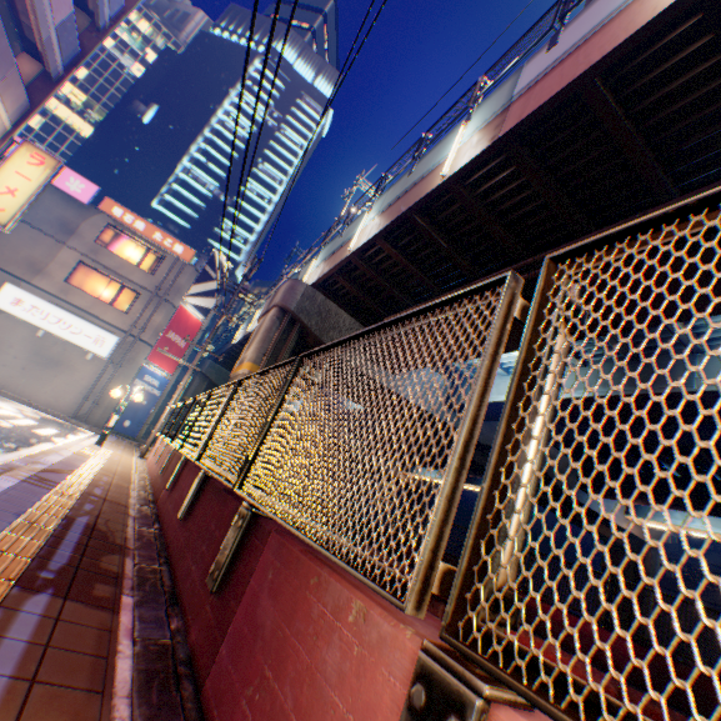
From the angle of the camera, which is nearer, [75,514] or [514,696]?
[514,696]

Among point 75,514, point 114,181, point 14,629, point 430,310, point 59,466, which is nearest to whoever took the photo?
point 430,310

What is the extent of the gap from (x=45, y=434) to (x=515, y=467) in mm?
15684

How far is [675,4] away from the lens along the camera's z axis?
582 centimetres

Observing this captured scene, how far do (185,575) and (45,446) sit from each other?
9.25 m

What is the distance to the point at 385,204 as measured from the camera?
13.6 metres

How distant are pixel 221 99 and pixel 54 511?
69719 mm

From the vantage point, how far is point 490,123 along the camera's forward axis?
9.40m

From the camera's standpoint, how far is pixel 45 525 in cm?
400

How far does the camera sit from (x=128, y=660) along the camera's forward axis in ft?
7.81

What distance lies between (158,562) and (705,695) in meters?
10.9

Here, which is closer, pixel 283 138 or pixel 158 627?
pixel 158 627

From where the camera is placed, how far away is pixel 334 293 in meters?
18.1

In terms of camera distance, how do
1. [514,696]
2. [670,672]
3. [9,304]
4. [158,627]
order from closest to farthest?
1. [670,672]
2. [514,696]
3. [158,627]
4. [9,304]

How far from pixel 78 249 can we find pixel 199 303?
747cm

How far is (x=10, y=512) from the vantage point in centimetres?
394

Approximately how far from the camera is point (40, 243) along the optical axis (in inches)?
906

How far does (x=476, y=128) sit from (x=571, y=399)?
10.8 meters

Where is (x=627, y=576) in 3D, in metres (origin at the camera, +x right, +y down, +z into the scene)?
(19.01, 15.37, 28.49)

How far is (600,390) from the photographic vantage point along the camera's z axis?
13748 mm

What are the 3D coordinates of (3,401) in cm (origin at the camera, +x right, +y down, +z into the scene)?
(-1547, 178, 1710)

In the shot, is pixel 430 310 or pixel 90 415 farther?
pixel 90 415

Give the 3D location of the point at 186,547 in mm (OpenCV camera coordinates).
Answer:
(-1804, 1943, 4108)
